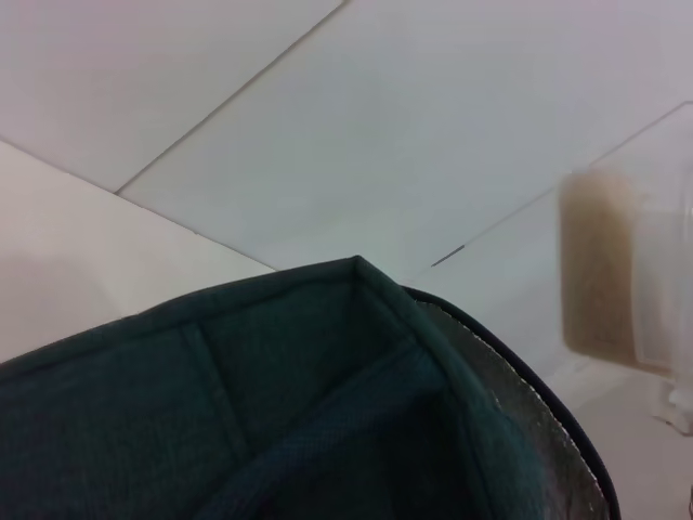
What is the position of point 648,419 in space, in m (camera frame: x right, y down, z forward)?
(0.709, 0.361, 1.533)

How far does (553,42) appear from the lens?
1.678 feet

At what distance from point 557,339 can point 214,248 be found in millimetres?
706

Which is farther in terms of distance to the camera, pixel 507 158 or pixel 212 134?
pixel 507 158

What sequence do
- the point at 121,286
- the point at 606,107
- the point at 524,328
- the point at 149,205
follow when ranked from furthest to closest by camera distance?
the point at 524,328 → the point at 606,107 → the point at 149,205 → the point at 121,286

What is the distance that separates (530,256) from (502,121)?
0.272m

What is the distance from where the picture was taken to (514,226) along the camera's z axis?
0.727m

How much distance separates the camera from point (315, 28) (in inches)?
16.92

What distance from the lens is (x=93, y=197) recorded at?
47.4 centimetres

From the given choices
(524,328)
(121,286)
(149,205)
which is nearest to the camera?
(121,286)

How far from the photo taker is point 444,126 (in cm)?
54.8

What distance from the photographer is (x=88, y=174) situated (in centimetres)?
47.0

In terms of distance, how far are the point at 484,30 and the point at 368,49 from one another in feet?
0.291

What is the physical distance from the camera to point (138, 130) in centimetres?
45.1

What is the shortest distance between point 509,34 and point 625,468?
133.8 cm

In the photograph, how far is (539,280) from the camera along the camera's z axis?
34.18 inches

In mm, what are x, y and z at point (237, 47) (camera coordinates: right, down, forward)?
(-65, -137, 421)

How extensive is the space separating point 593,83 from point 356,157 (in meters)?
0.214

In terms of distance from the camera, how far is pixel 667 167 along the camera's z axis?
28.85 inches

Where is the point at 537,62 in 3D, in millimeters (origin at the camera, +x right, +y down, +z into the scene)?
(156, -158, 523)

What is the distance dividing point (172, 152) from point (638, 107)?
0.426 meters

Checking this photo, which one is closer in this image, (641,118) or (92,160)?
(92,160)
